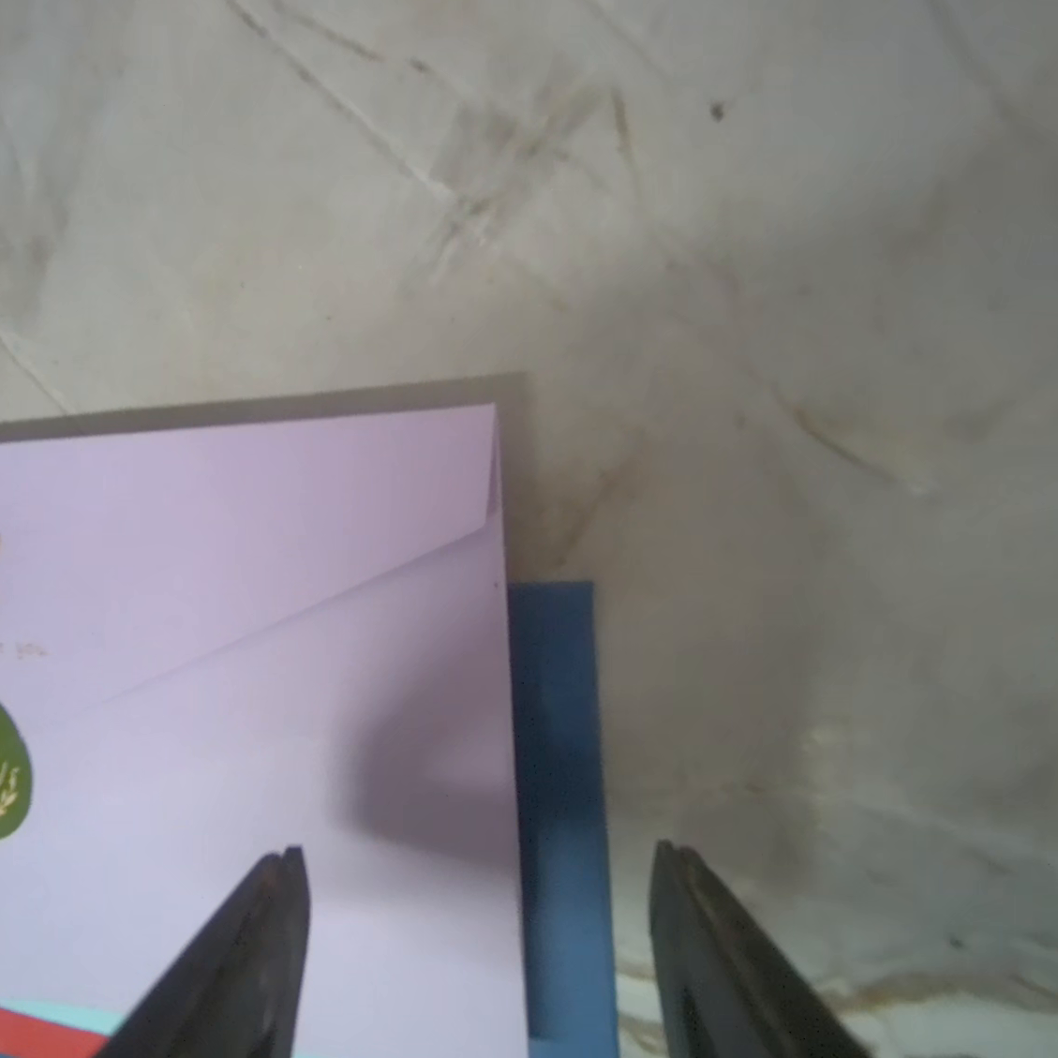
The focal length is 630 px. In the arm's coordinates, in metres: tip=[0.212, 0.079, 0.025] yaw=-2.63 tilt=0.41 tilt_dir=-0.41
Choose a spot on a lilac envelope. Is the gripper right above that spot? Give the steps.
Lilac envelope: at (233, 647)
Where the gripper would land: (501, 836)
Offset right in the image ~ -0.050 m
Offset up in the image ~ 0.028 m
Image right, in the arm's axes = (cos(yaw), sin(yaw)) = (cos(-2.63), sin(-2.63)) = (-0.872, -0.490)
Image up, in the arm's axes = (-sin(yaw), cos(yaw)) = (0.490, -0.872)
Move = offset right * image right + offset up * image up = -0.050 * (-0.872, -0.490) + 0.028 * (0.490, -0.872) = (0.057, 0.000) m
New position = tip + move = (0.212, 0.079) + (0.057, 0.000) = (0.269, 0.079) m
Length of the move = sqrt(0.057**2 + 0.000**2) = 0.057 m
Lined up (within 0.02 m)? 0.057 >= 0.02, so no
